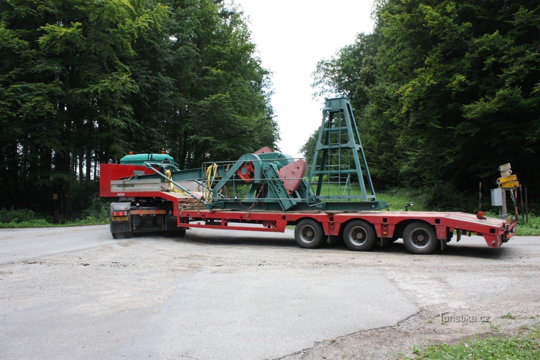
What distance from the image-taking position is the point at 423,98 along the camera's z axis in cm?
1941

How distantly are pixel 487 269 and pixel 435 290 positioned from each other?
2.12 meters

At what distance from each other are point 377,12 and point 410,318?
35197 millimetres

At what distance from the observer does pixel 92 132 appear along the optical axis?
81.5 feet

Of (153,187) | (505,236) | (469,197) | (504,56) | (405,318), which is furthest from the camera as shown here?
(469,197)

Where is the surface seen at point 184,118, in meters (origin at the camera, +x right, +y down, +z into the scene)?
(-6.76, -4.89, 31.17)

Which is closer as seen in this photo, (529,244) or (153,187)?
(529,244)

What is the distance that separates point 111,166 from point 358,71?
135 ft

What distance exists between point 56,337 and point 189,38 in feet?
99.7

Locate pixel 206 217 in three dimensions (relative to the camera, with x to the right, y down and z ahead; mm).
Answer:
(-2045, 1221, 12688)

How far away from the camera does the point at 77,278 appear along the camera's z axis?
7.51 meters

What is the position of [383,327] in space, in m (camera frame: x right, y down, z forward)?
(1.35, 1.75, 4.68)

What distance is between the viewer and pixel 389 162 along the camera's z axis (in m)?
39.8

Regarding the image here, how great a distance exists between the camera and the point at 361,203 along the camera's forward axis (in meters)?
10.8

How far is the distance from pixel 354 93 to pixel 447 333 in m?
45.3

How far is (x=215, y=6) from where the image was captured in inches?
1325

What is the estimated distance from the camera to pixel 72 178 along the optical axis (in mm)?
22953

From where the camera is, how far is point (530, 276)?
22.9 ft

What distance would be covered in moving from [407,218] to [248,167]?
511 centimetres

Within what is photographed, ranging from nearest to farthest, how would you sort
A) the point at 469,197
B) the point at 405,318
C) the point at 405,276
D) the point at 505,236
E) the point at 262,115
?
the point at 405,318, the point at 405,276, the point at 505,236, the point at 469,197, the point at 262,115

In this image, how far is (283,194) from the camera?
11.7 metres

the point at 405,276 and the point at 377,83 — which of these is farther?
the point at 377,83
